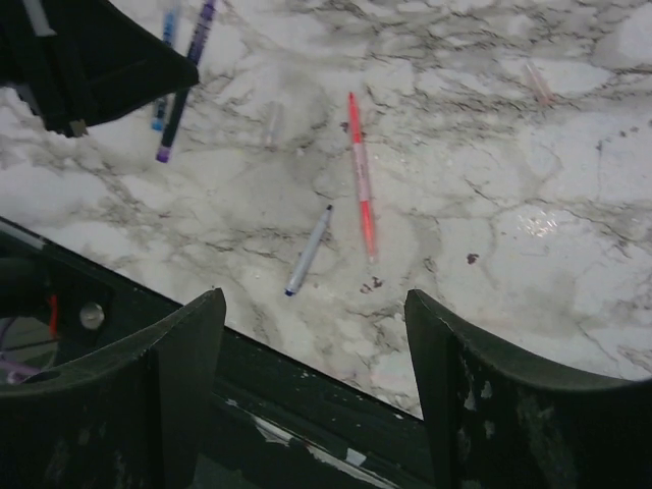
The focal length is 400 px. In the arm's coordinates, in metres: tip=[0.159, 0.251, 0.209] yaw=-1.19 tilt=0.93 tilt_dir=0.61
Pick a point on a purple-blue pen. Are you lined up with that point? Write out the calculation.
Purple-blue pen: at (196, 50)
Spot straight below the gripper: (391, 276)
Offset right in the image ~ -0.109 m
Offset up in the image ~ 0.153 m
Image right, in the arm's axes = (cos(yaw), sin(yaw)) = (cos(-1.19), sin(-1.19)) = (0.372, -0.928)
Image up, in the arm's axes = (-sin(yaw), cos(yaw)) = (0.928, 0.372)
Move = offset right * image right + offset up * image up = -0.109 * (0.372, -0.928) + 0.153 * (0.928, 0.372) = (0.101, 0.158) m
Goal = tip + move = (0.159, 0.251) + (0.101, 0.158) = (0.260, 0.409) m
Distance to move = sqrt(0.101**2 + 0.158**2) = 0.188 m
Lined up (within 0.02 m)? 0.188 >= 0.02, so no
